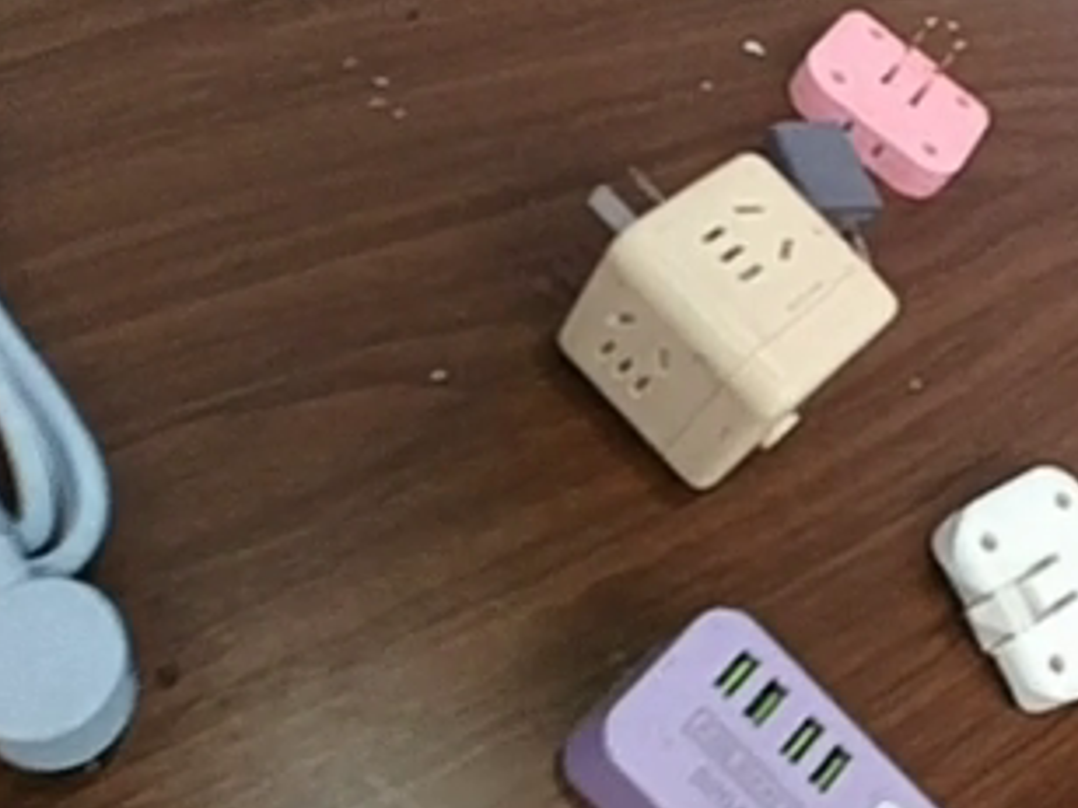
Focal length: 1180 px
Would someone who claims the white adapter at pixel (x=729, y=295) lies left of the image centre be mistaken?
Options: yes | no
yes
To slide the white adapter toward the centre of the photo, which side of it should I push, left or right?
Options: left | right
right
